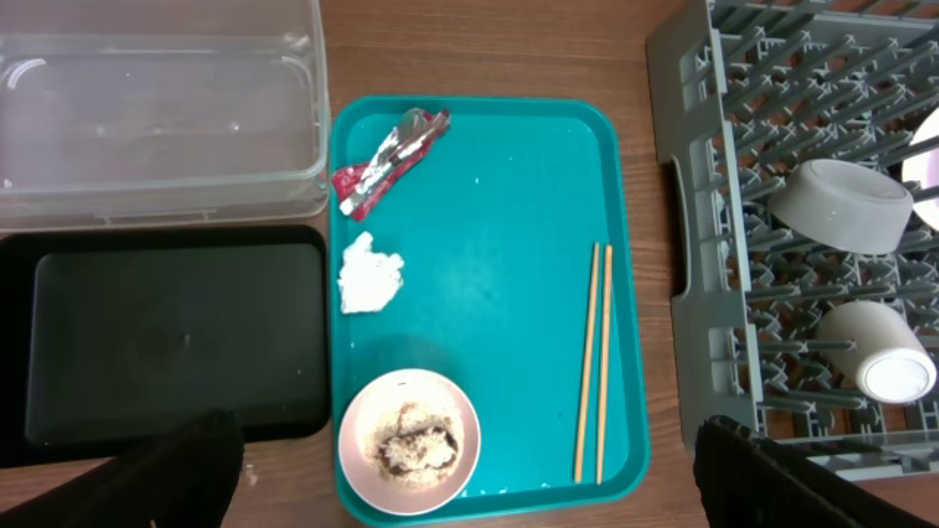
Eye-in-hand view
I need to line up with the bowl at pixel [405, 386]. How far sideways? Use inches. Just the number. Positive means right.

-2.3

What's the approach distance from the fingertips to the bowl at pixel [405, 386]? Use inches. Just the number.

10.5

Please report the left/right offset of the teal plastic tray at pixel [493, 217] from the gripper. Use inches. Just the number. Use signs: + is right.

+0.9

Tell the distance of the fingers tips to the black tray at pixel [165, 321]. Use inches. Just the number.

17.2

